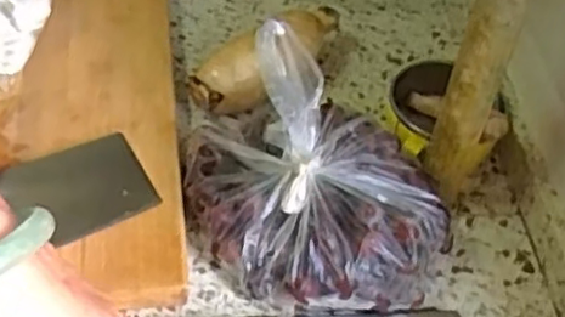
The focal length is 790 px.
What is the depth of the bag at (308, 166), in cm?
57.1
